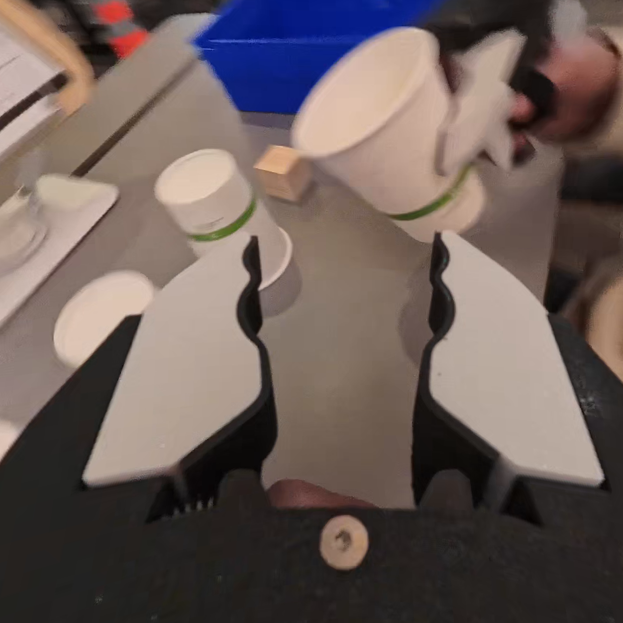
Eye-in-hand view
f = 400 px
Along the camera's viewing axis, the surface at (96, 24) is 302cm out.
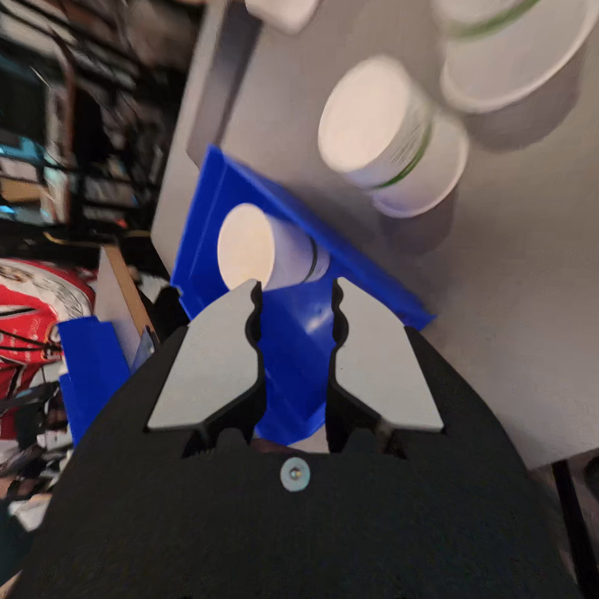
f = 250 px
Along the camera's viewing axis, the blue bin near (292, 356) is 37cm out.
